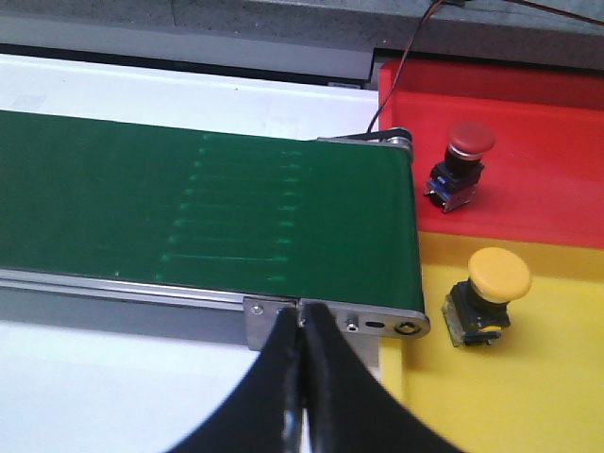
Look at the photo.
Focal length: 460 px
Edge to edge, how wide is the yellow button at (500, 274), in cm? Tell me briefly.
That'd be about 3.8 cm.
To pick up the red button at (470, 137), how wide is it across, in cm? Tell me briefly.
About 3.5 cm across.
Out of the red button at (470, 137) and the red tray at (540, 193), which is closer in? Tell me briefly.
The red button is in front.
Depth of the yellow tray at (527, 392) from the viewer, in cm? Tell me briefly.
It's roughly 31.5 cm from the lens.
